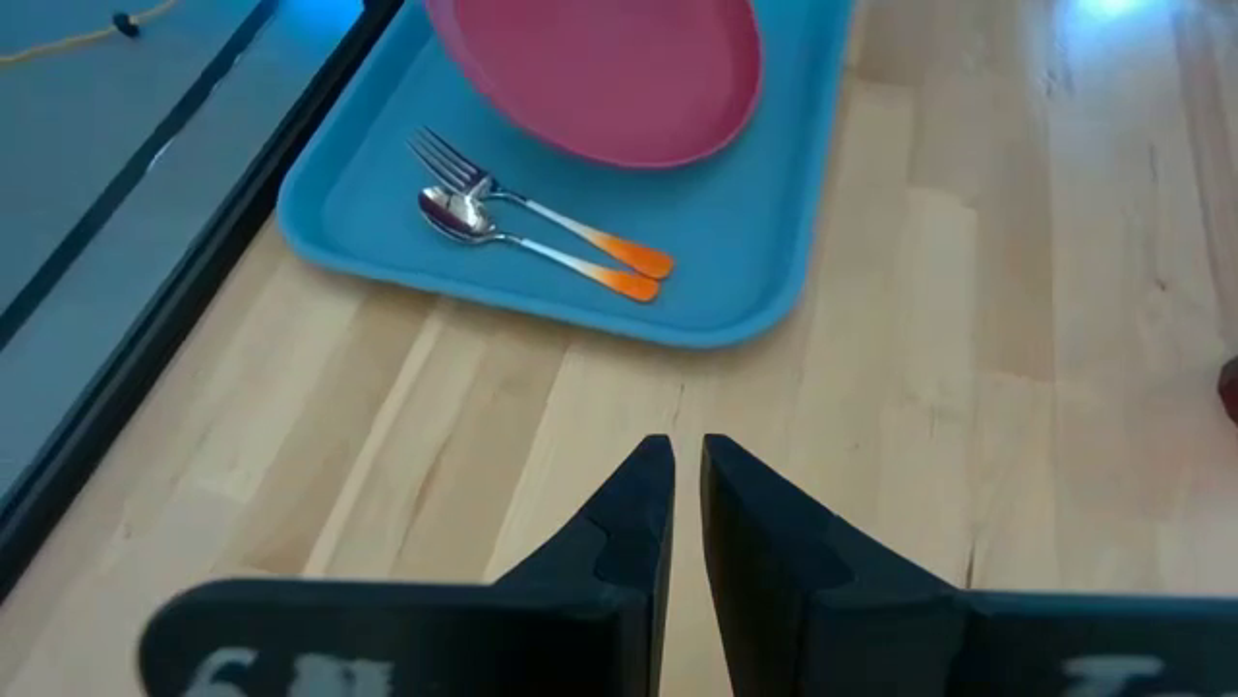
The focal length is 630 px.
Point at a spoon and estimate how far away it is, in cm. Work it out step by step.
Pixel: (453, 215)
Edges: (418, 201), (649, 301)
Span in the image = sqrt((649 - 418)^2 + (301 - 201)^2) = 252 px
Physical span: about 16.7 cm
Depth = focal length * physical span / span in the image = 630 * 16.7 / 252 = 41.8 cm
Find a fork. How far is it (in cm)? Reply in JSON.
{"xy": [445, 161], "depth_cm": 45.1}
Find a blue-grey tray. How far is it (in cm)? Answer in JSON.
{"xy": [724, 212], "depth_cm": 42.8}
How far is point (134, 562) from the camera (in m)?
0.33
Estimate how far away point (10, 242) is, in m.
1.55
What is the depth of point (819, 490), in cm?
34.1
